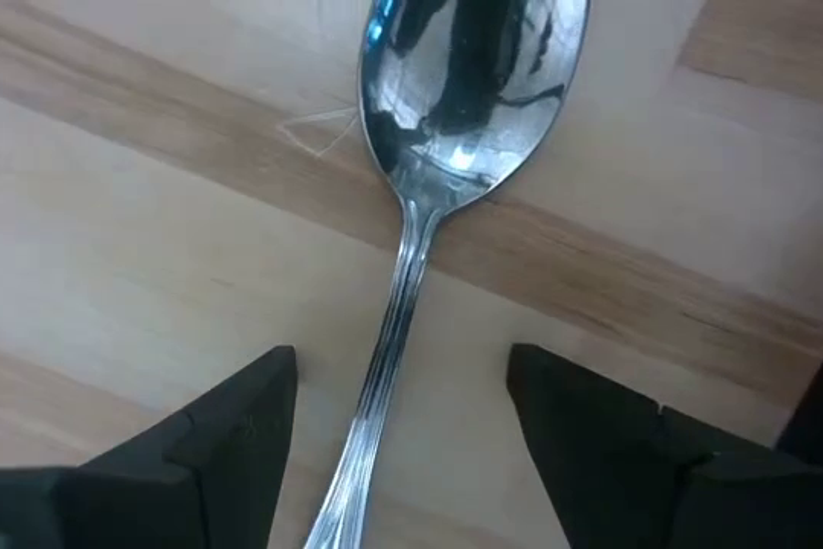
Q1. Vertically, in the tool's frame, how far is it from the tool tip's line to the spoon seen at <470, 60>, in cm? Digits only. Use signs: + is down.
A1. -6.2

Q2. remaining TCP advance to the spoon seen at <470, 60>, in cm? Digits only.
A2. 0.6

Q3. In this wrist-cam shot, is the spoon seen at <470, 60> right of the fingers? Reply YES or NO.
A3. YES

